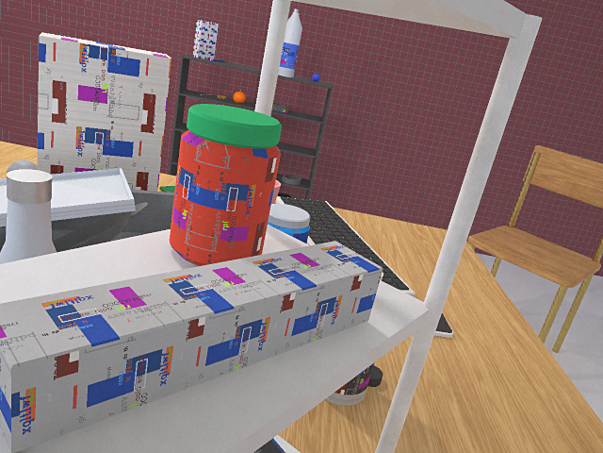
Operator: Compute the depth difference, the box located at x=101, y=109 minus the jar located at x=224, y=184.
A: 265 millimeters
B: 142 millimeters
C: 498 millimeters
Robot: C
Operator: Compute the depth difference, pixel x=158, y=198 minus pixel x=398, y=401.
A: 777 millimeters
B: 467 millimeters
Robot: B
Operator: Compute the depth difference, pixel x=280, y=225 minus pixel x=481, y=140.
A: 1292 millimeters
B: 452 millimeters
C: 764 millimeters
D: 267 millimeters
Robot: B
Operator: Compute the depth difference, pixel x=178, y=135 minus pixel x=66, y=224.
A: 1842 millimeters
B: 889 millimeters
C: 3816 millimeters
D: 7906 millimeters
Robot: A
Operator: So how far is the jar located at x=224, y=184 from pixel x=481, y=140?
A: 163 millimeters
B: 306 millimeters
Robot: A
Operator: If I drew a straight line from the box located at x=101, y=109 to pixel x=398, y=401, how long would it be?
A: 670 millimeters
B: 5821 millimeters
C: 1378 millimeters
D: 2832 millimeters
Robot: A
